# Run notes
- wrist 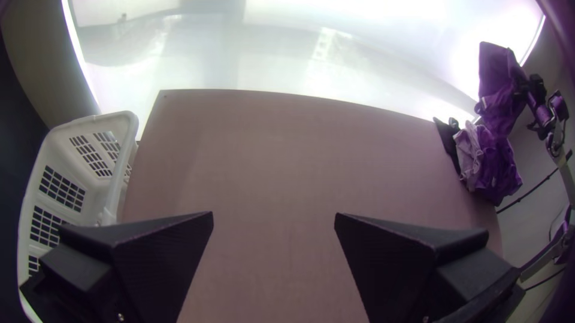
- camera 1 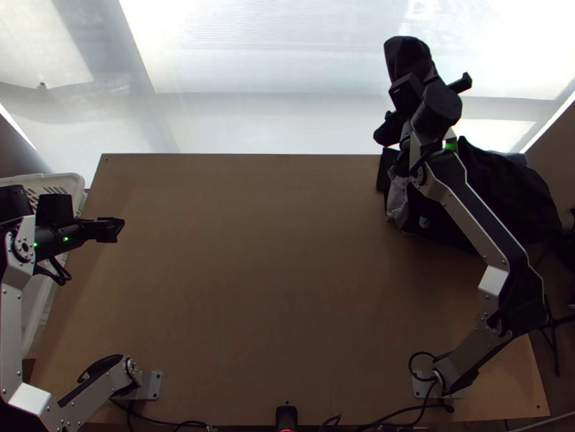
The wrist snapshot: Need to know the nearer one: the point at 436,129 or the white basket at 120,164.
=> The white basket at 120,164
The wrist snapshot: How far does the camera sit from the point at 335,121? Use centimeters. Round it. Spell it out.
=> Forty-eight centimetres
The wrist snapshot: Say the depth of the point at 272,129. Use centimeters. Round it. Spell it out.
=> Forty-three centimetres
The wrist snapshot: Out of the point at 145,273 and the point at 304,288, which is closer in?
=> The point at 145,273
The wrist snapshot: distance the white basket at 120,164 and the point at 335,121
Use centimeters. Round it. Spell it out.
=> Forty-seven centimetres
